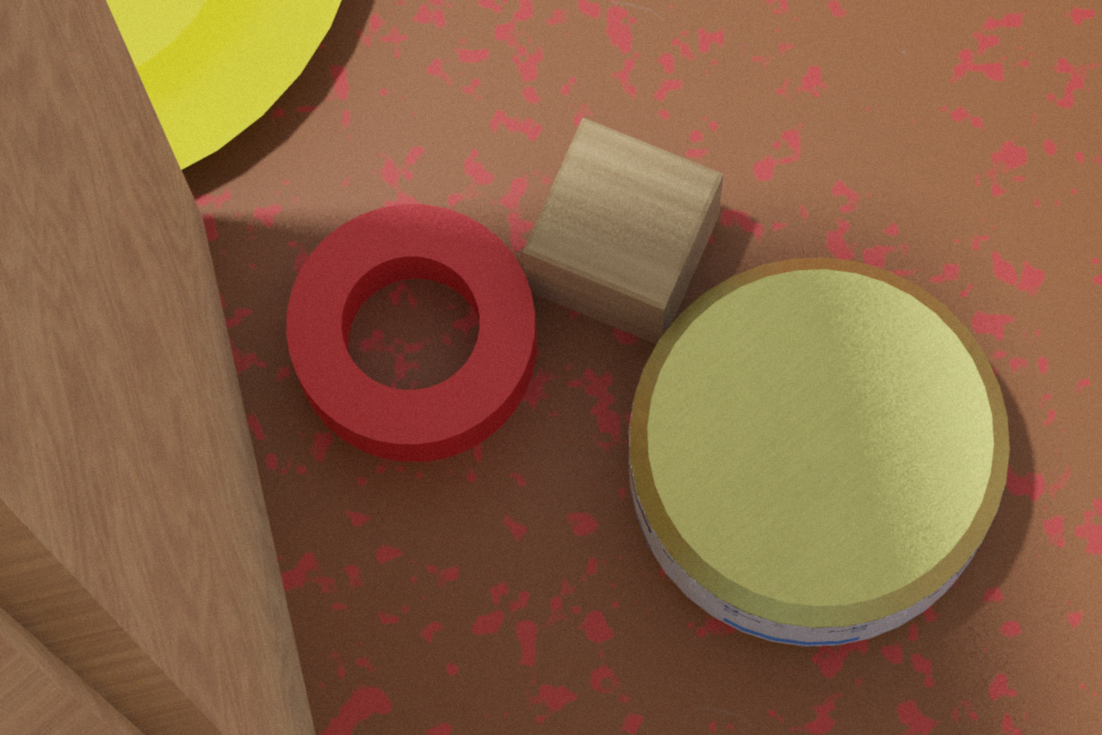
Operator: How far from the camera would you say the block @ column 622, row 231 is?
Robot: About 70.1 centimeters
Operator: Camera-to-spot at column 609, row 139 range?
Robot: About 70.6 centimeters
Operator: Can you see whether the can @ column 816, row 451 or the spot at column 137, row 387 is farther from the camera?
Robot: The can @ column 816, row 451
